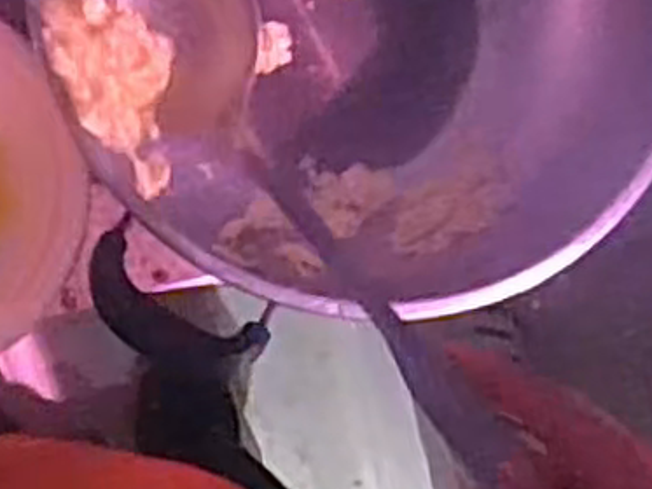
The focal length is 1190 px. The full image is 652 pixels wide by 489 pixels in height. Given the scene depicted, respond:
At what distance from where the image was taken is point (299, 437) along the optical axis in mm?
1304

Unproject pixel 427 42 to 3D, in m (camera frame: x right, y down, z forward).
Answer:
(0.058, -0.119, 0.704)

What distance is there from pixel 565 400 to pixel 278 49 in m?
0.334

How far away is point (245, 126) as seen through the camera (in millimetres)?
656

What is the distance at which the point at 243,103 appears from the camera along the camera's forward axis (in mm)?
658

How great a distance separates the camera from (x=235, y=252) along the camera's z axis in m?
0.634

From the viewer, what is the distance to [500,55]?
2.272 feet

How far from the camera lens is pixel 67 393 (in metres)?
1.192

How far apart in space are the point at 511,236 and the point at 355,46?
151 millimetres

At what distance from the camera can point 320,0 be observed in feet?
2.279

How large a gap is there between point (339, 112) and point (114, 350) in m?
0.574

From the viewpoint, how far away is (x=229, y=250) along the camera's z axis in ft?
2.082

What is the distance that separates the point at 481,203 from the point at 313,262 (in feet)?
0.314

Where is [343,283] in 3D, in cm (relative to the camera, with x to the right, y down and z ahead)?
(0.8, 2.0, 63.9)

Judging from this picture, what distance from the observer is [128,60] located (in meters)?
0.512

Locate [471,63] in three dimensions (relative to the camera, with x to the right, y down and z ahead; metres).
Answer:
(0.083, -0.106, 0.702)
